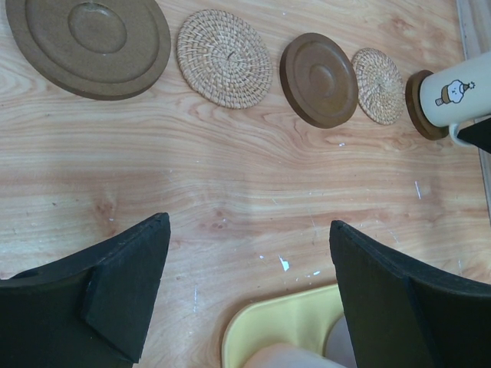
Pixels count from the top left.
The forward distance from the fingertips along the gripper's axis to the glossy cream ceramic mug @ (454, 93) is 27.6cm.
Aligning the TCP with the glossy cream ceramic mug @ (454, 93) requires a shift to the right.
